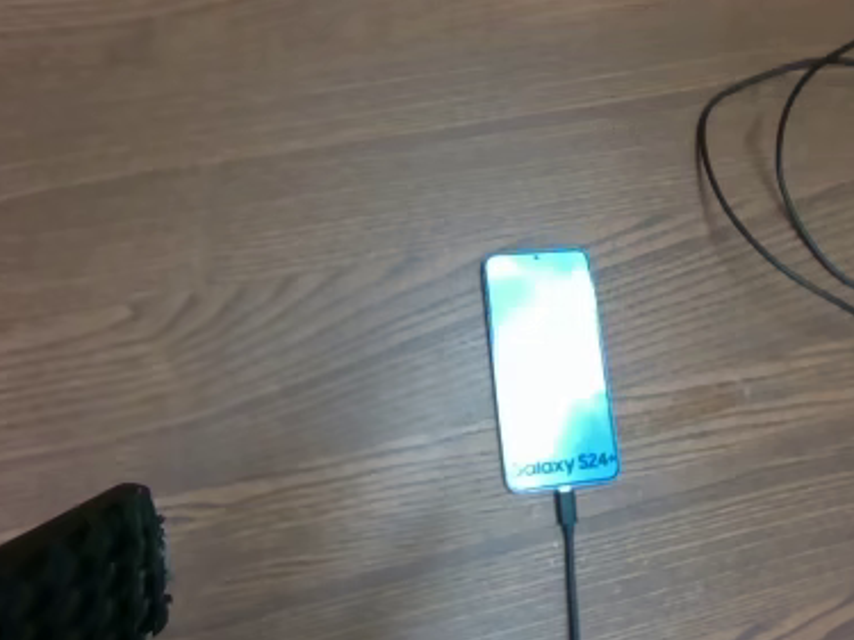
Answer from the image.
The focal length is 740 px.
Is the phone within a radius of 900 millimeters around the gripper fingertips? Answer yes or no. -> Yes.
